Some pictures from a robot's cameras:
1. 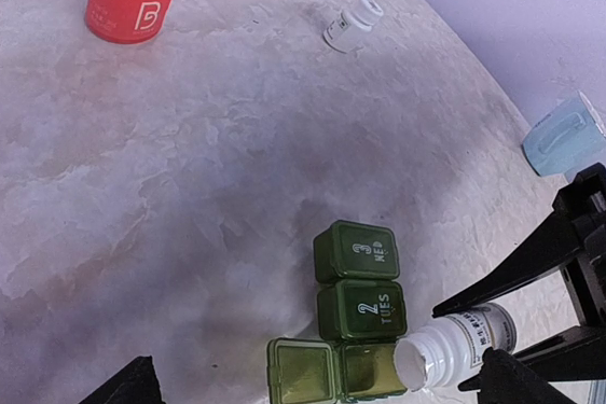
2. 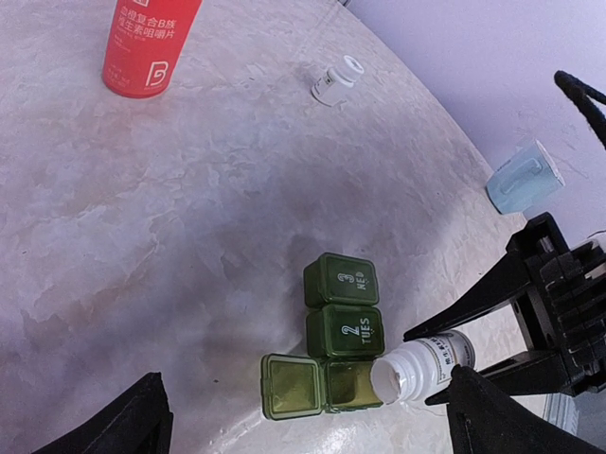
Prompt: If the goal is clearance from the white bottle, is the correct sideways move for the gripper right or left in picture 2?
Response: left

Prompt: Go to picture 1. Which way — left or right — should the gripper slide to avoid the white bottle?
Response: left

